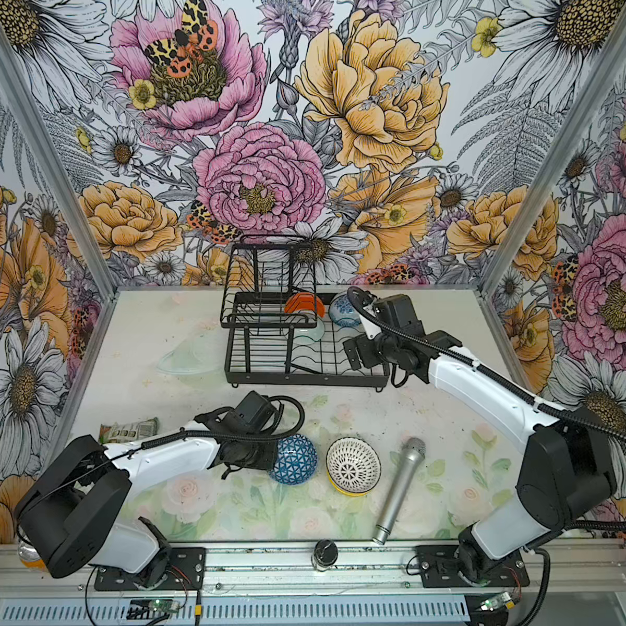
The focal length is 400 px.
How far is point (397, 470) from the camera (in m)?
0.857
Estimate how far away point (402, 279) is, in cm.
127.1
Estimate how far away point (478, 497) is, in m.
0.841
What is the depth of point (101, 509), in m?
0.432
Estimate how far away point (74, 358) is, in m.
1.085
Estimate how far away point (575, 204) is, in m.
0.909
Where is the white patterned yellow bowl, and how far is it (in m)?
(353, 465), 0.851 m
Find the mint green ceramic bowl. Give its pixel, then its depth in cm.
(305, 336), 108.7 cm
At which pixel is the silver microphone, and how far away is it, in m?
(414, 449), 0.865 m
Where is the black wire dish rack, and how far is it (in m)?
(283, 326), 0.825 m
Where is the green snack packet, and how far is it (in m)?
(116, 432), 0.898 m
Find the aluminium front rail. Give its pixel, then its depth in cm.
(305, 584), 74.6 cm
